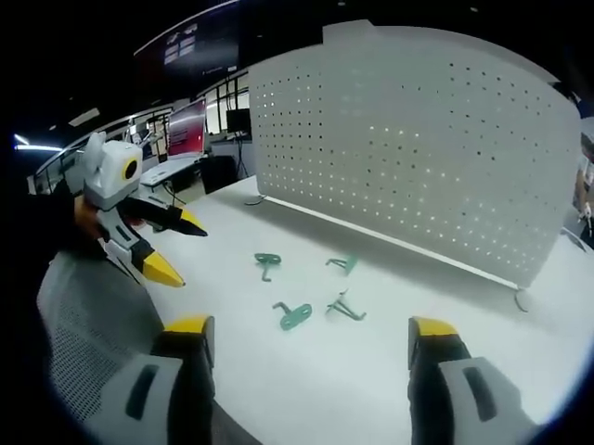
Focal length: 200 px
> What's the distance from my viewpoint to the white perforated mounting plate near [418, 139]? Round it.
Approximately 0.24 m.
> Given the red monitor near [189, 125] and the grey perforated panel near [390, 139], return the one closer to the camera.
The closer one is the grey perforated panel.
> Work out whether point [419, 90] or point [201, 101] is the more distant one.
Point [201, 101] is further.
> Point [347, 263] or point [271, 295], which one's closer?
Point [271, 295], by the look of it.
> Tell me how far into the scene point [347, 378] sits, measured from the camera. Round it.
About 0.16 m from the camera.
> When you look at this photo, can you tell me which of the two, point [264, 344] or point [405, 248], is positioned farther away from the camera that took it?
Point [405, 248] is the farther one.
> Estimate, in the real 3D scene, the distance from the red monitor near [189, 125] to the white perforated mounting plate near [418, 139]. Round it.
roughly 0.82 m
